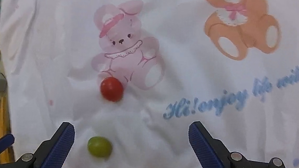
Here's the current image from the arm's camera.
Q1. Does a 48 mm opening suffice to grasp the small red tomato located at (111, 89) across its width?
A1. yes

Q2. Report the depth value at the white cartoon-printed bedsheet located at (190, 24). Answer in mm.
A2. It's about 181 mm away.

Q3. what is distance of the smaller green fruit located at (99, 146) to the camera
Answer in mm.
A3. Around 196 mm.

